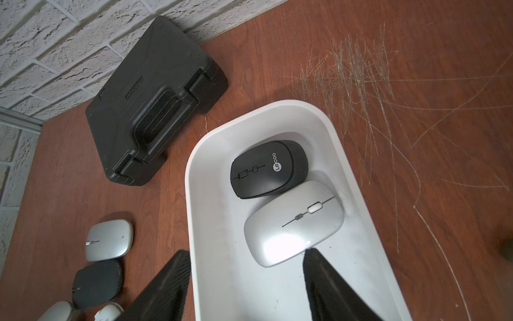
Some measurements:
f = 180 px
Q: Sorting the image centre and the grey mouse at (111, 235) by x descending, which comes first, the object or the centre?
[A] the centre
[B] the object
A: A
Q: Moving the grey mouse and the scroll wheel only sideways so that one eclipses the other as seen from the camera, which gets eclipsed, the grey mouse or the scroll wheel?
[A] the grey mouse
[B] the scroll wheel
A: A
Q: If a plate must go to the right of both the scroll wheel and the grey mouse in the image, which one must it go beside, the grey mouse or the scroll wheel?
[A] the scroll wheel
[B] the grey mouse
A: A
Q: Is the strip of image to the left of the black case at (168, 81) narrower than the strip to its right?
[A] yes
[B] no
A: A
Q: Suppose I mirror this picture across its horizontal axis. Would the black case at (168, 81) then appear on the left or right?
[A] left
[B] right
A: A
